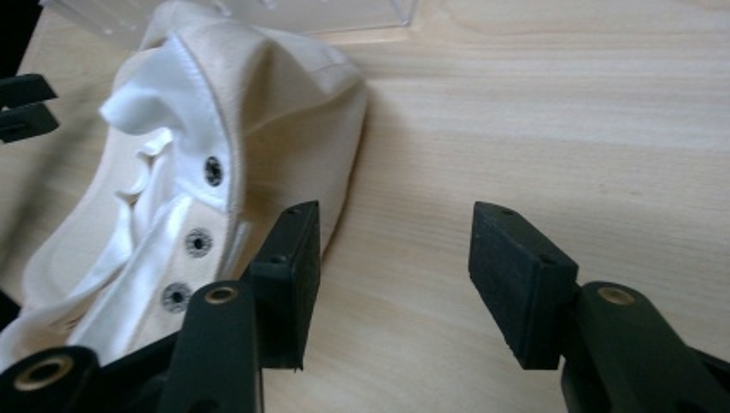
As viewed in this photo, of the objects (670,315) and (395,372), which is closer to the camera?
(670,315)

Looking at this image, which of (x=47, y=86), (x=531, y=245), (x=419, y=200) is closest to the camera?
(x=531, y=245)

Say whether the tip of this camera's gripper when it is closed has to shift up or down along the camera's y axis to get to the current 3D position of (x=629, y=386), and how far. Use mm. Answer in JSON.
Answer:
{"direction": "down", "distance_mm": 17}

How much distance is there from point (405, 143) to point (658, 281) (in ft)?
0.36

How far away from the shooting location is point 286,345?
7.4cm

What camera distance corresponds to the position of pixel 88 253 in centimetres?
26.5

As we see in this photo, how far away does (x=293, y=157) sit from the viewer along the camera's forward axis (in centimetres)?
16.0

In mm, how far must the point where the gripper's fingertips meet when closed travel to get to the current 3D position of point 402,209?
62

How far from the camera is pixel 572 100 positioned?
149 mm

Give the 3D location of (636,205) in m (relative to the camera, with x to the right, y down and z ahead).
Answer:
(0.095, 0.000, 0.130)

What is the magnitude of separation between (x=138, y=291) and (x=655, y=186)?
0.19 m

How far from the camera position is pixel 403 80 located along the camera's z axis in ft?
0.62

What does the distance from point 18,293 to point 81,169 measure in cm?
12.7

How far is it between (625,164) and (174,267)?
165 mm

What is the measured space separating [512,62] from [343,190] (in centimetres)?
9.6

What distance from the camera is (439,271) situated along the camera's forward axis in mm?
158

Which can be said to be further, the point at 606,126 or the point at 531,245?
the point at 606,126

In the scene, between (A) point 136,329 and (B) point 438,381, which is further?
(B) point 438,381

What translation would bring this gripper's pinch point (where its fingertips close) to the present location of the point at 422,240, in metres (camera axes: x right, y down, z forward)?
(0.017, 0.008, 0.053)

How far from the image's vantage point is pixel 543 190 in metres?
0.15

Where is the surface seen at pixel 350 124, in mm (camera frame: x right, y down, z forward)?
(-7, -39, 178)

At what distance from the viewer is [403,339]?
15.8cm

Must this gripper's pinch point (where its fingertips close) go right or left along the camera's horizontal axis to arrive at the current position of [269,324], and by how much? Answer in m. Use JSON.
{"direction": "left", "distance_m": 0.027}

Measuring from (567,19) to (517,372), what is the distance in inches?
5.70

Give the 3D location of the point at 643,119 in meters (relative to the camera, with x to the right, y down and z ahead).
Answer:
(0.102, -0.032, 0.136)

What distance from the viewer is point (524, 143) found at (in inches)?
6.06

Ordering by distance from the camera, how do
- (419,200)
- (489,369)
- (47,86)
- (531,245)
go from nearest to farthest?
1. (531,245)
2. (489,369)
3. (419,200)
4. (47,86)
